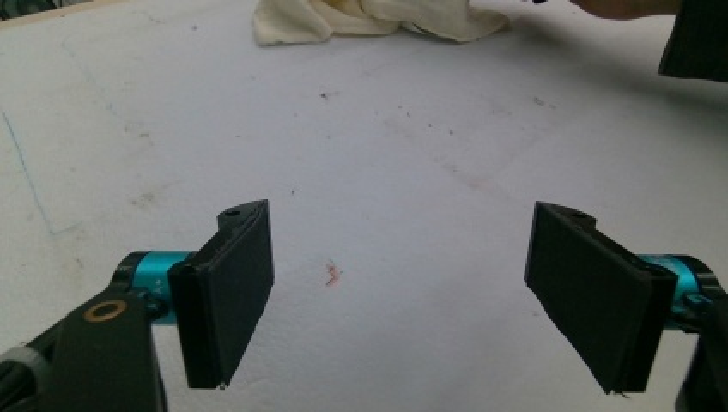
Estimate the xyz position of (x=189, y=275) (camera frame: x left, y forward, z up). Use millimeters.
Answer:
(32, 68, -13)

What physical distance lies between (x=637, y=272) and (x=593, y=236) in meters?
0.014

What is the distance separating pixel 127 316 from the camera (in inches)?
2.44

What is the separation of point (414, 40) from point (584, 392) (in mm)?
272

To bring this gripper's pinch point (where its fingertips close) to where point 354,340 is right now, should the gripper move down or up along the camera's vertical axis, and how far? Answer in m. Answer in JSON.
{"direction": "down", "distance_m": 0.046}

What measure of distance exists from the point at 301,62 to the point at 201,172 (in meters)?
0.127

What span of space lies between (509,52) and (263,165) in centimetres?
22.0

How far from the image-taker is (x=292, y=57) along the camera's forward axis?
288 mm

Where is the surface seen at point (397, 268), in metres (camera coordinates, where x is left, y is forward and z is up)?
(-0.015, 0.169, -0.028)

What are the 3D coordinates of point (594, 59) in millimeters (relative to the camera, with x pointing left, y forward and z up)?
(-184, 294, 117)

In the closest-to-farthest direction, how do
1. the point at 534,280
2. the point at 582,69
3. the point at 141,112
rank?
1. the point at 534,280
2. the point at 141,112
3. the point at 582,69

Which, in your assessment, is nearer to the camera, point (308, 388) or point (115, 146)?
point (308, 388)

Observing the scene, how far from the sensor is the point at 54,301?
0.155 meters

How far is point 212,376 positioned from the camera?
0.234ft

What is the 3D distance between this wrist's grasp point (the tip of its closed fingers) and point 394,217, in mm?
75

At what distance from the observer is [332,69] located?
0.908ft

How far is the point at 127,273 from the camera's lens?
77 millimetres

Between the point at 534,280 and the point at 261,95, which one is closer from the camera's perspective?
the point at 534,280

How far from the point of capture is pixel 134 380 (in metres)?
0.050

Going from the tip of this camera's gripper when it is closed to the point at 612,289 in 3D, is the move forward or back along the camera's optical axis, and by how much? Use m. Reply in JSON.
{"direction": "back", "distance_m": 0.041}

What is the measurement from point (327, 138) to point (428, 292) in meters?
0.113

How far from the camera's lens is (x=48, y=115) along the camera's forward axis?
0.775ft

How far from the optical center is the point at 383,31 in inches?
12.33

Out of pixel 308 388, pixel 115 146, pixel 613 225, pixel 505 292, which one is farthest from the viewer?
pixel 115 146

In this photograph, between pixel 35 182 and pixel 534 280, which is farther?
pixel 35 182

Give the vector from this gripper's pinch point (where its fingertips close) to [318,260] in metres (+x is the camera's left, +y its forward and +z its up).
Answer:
(0.031, 0.057, -0.017)
